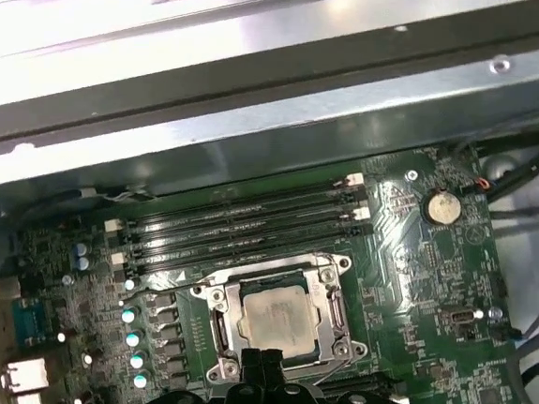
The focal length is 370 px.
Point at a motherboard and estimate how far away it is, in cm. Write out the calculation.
Location: (356, 267)
Edges: (20, 349), (505, 290)
Apparent size = √((505 - 20)² + (349 - 290)²) = 489 px
Real size ≈ 30.2 cm
Distance from the camera = focal length · real size / apparent size = 370 · 30.2 / 489 = 22.9 cm
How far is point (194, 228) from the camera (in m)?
0.24
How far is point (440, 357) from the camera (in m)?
0.23
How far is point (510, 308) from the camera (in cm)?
24.3
